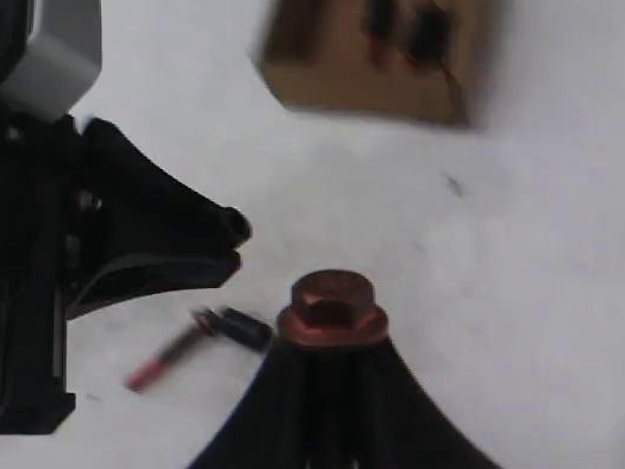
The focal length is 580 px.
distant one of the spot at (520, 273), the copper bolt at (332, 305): the spot at (520, 273)
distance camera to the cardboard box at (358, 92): 0.369 metres
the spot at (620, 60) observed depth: 0.347 metres
